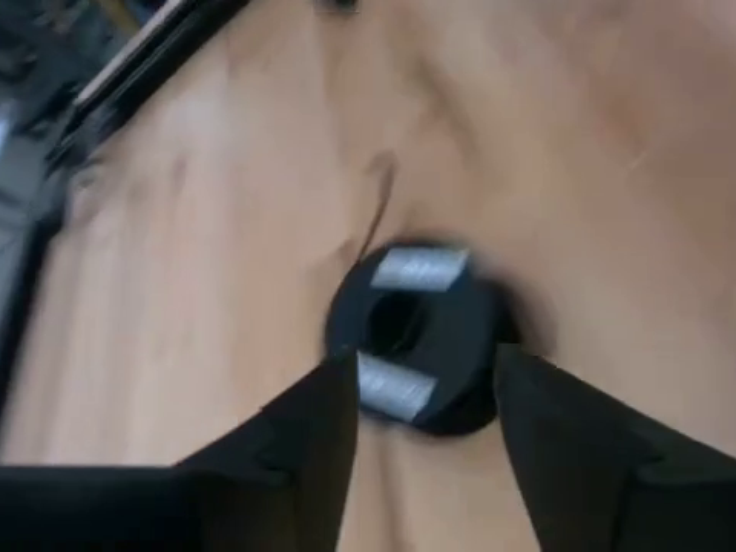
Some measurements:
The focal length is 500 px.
### Please tell me the depth of pixel (617,215) as seen from the camera. (Unit: m)
Around 0.168 meters.

### Quick one: pixel (118,259) nearer the lens than pixel (489,276)? Yes or no?
No.

### For the log: distance between pixel (262,155) and pixel (92,402) in m?
Around 0.206 meters.

### How far would I have to move to get from pixel (489,276) to pixel (698,22) in a straight line in m?
Around 0.119 meters.

